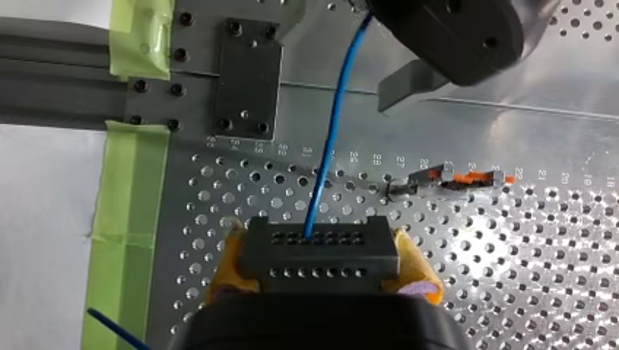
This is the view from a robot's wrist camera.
Operator: I'm checking: the spot at pixel [605, 40] further than 700 mm from the camera?
Robot: no
Operator: Could you check which is nearer to the camera, the orange-marked clip at [460, 177] or the black connector block at [321, 253]? Tell me briefly.
Robot: Should be the black connector block.
Operator: What's the camera's distance to the spot at pixel [228, 19]? Tell me briefly.
Robot: Close to 369 mm.
Operator: What depth would a depth sensor at the camera report for the spot at pixel [373, 94]? Tell me briefly.
Robot: About 375 mm.
Operator: Can you measure the black connector block at [321, 253] to the orange-marked clip at [460, 177]? Answer in a sentence.
Robot: I'd say 120 mm.
